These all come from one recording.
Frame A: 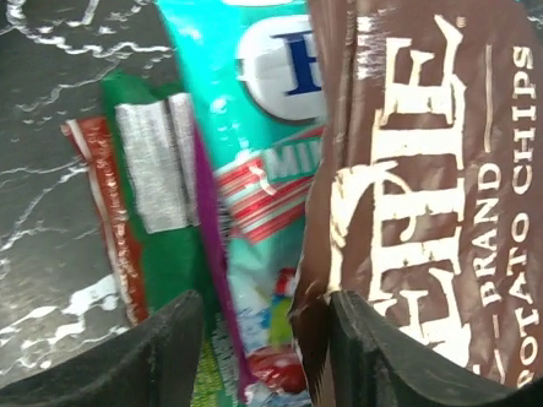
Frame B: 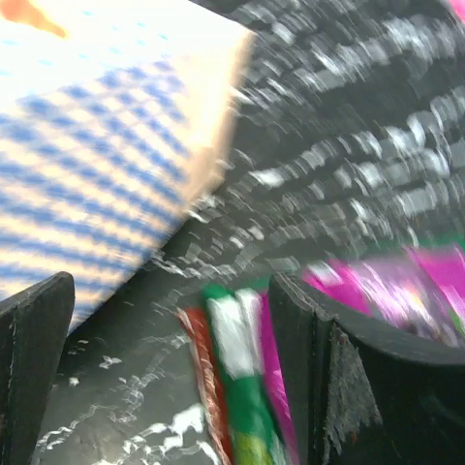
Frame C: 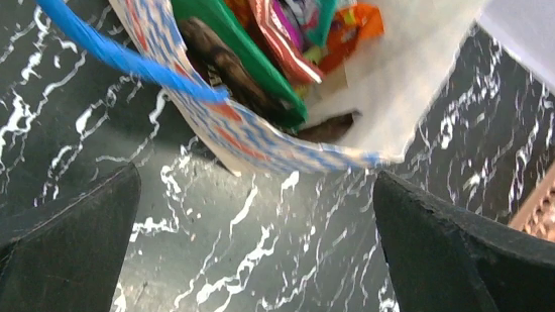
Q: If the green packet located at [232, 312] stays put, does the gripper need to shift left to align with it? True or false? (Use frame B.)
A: false
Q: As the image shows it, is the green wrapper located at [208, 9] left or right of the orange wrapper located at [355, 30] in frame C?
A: left
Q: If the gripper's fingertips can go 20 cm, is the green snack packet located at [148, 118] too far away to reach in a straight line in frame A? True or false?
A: false
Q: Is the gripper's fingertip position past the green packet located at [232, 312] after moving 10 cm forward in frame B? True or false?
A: true
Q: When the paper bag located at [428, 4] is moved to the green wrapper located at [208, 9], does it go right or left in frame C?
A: left
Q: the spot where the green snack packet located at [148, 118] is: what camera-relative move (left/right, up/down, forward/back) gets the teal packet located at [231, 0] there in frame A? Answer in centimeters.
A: left: 4.6, down: 1.4, forward: 7.6
